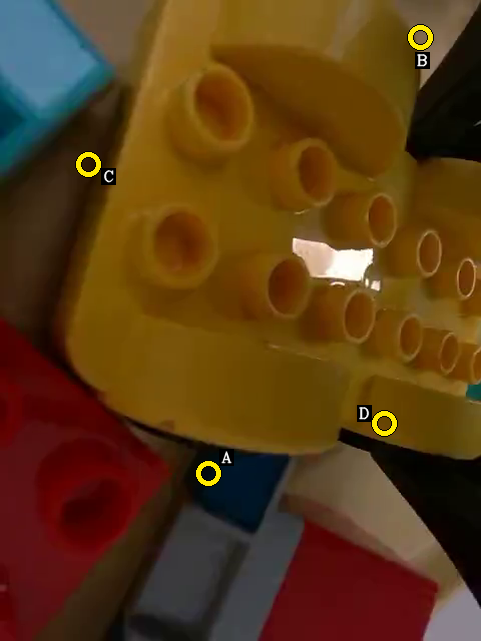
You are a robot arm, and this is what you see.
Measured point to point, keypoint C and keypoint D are 6.4 cm apart.
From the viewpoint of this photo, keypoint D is 6.5 cm away.
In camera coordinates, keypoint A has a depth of 6.7 cm.
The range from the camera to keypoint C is 6.2 cm.
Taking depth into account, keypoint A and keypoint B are 12.6 cm apart.
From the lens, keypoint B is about 10.9 cm away.
